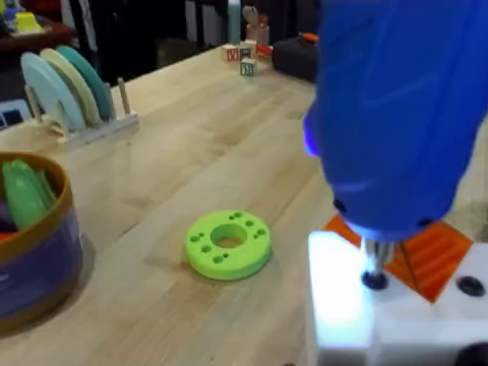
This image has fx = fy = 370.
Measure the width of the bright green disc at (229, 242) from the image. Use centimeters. about 8.4 centimeters
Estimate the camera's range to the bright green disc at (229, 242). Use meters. about 0.400 meters
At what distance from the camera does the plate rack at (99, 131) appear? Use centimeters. about 55.5 centimeters
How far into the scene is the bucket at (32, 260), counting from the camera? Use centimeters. about 27.4 centimeters
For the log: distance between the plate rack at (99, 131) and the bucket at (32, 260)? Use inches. about 12.9 inches
